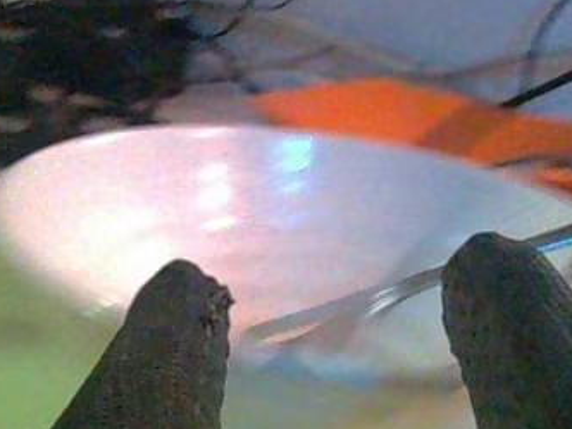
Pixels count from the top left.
Prompt: Which is farther out, pixel (149, 250) or pixel (424, 74)?
Response: pixel (424, 74)

Prompt: Can you tell me which is farther away, pixel (390, 238) or pixel (69, 185)?
Response: pixel (390, 238)

Prompt: Camera-to-pixel (202, 219) range, in inches? A rough figure will do. Number only.
Response: 8

Prompt: how far between pixel (126, 154) and pixel (390, 238)
(Unit: inches) A rough figure will do. Number only.
Response: 3

